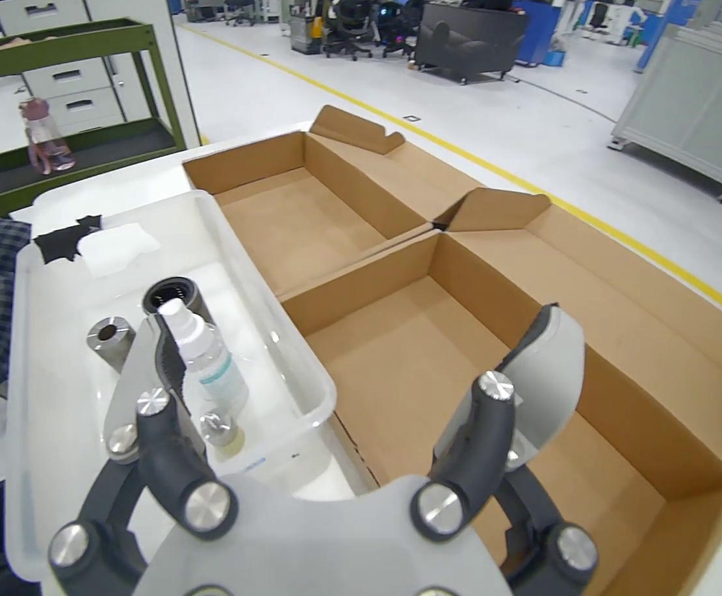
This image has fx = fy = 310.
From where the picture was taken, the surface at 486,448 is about 2.9 in away.
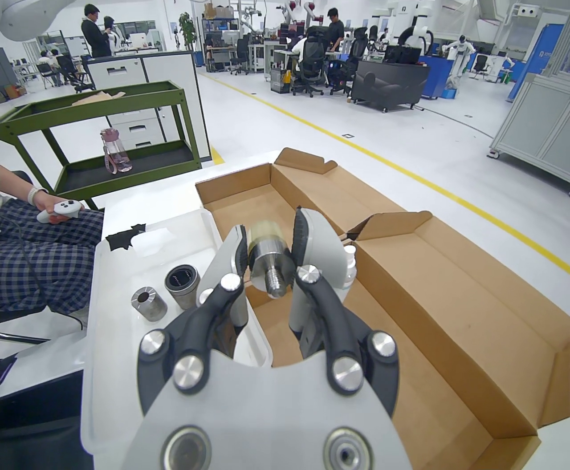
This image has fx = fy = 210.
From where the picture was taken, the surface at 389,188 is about 65.2 in away.
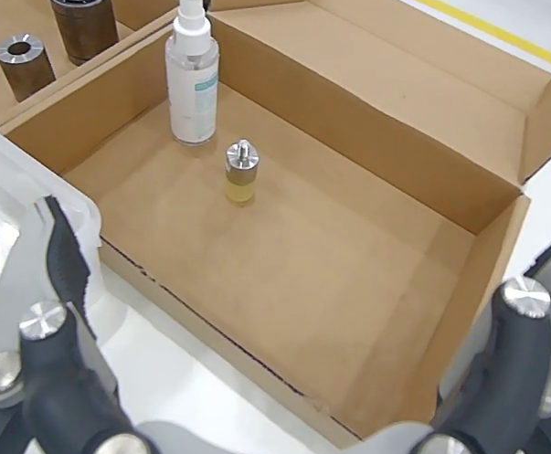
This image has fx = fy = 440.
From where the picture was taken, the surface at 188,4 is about 11.1 in away.
